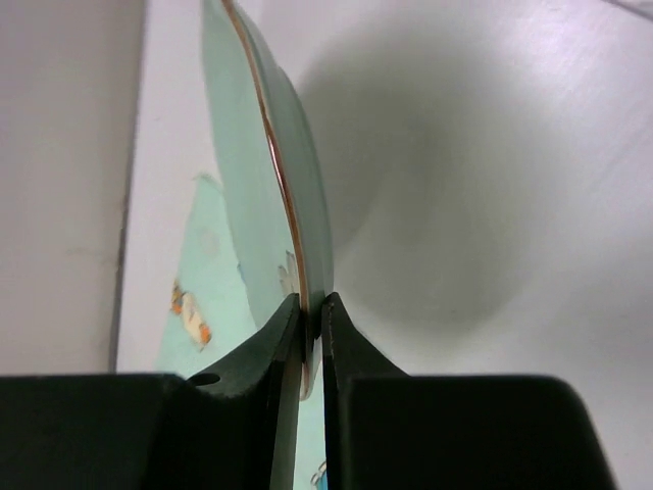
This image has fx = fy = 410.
How much distance lies between the spot at x=139, y=104 and the spot at x=569, y=52, point to point?
A. 175.0 in B. 17.3 in C. 80.9 in D. 37.4 in
B. 17.3 in
Is the spot at x=295, y=75 located more distant from the camera compared to the spot at x=89, y=181?
A. Yes B. No
B. No
Estimate the distance from the camera to the spot at x=127, y=115.
A. 93.5 in B. 18.8 in C. 32.0 in D. 54.8 in
B. 18.8 in
I'd like the distance from the camera to the spot at x=609, y=332.
A. 8.2 in B. 15.2 in
A. 8.2 in
What is the depth value of the spot at x=569, y=52?
A. 1.1 in B. 7.4 in C. 2.0 in D. 3.9 in
B. 7.4 in
depth of the spot at x=50, y=156
A. 77.4 in B. 28.9 in C. 47.3 in D. 17.7 in
D. 17.7 in
